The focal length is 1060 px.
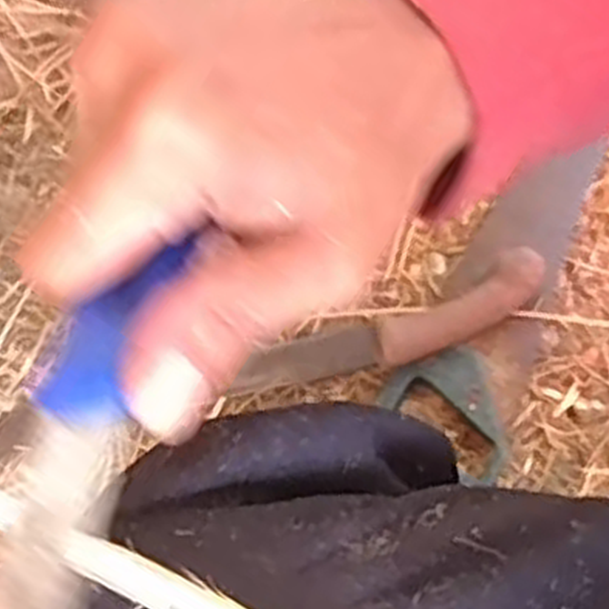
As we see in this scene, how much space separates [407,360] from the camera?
0.759m

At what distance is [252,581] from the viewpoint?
249mm

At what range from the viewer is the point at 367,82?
262 millimetres

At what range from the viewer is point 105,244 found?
238 millimetres

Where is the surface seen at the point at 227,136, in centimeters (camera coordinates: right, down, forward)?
(-1.6, -3.6, 23.6)

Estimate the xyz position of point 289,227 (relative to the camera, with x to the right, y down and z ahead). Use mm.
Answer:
(-3, -17, 244)

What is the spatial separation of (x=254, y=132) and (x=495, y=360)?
0.562m

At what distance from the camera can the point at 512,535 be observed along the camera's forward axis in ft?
0.993

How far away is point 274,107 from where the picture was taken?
24.3 cm

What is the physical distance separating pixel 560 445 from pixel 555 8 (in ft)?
1.747

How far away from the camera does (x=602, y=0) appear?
0.926 ft

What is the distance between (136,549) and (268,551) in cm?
4.2

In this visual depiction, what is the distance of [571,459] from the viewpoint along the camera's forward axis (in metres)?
0.767

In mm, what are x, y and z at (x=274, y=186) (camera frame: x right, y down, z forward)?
(-6, -26, 242)

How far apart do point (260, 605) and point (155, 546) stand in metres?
0.028

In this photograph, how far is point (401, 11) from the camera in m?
0.274
